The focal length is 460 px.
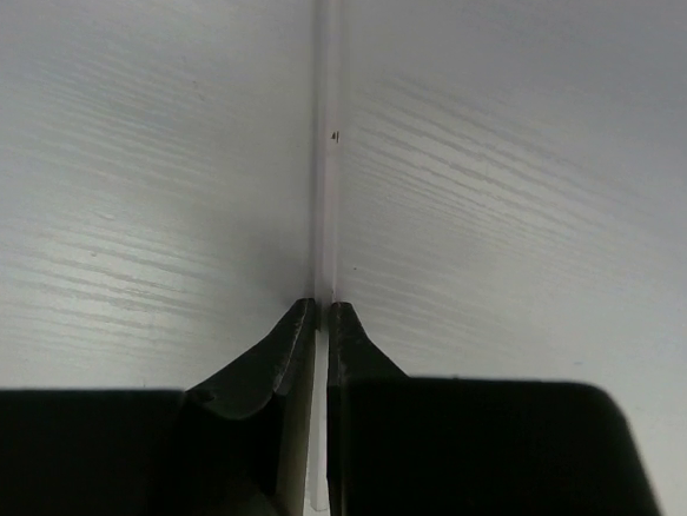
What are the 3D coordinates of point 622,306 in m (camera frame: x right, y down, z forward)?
(0.106, 0.019, 0.174)

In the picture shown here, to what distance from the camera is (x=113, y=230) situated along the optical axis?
0.129 meters

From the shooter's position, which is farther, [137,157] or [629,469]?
[137,157]

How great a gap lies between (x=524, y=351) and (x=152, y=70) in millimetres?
155

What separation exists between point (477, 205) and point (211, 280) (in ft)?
0.283

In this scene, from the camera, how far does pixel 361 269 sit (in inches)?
5.81

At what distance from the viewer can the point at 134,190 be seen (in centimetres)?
12.6

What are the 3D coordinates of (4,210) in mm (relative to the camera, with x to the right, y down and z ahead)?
(-91, -13, 122)

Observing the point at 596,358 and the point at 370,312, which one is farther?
the point at 596,358

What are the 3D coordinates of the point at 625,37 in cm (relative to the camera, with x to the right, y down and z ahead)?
(8.1, -6.4, 13.2)

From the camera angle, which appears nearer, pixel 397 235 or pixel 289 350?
pixel 289 350

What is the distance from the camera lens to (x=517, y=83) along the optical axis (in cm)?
13.2

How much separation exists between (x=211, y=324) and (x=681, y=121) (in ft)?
0.536

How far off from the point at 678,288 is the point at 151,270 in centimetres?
18.9

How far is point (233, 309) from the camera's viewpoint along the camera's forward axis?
0.478 feet

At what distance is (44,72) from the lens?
11.1 cm

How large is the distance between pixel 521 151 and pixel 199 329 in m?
0.115

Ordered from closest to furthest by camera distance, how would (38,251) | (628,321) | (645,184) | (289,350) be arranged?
(289,350) → (38,251) → (645,184) → (628,321)

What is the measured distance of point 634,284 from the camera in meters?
0.170

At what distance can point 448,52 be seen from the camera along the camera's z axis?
12.5 centimetres

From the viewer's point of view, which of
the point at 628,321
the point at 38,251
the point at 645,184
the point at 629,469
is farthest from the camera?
the point at 628,321

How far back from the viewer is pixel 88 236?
128mm

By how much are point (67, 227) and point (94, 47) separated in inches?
1.91
